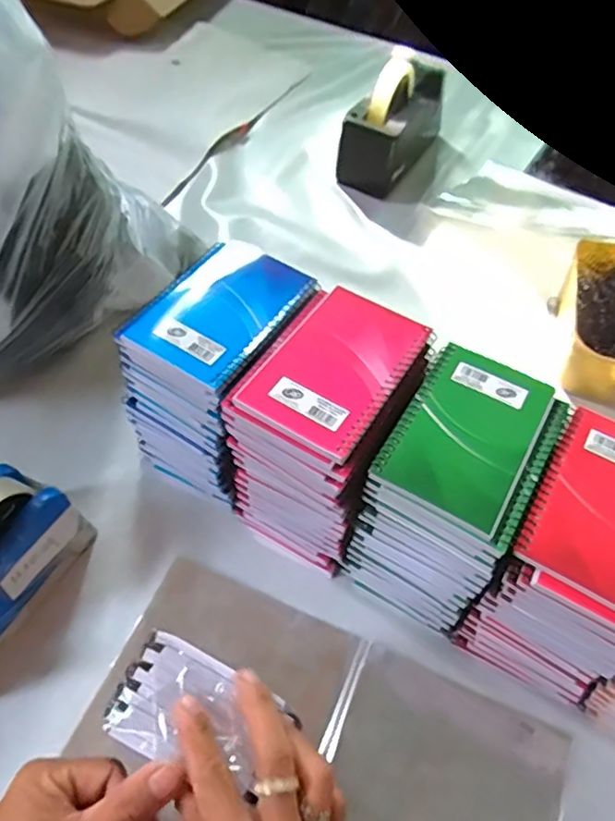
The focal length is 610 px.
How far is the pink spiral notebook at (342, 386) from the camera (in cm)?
41.2
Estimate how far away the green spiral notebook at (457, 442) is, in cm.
40.0
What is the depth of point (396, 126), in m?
0.78
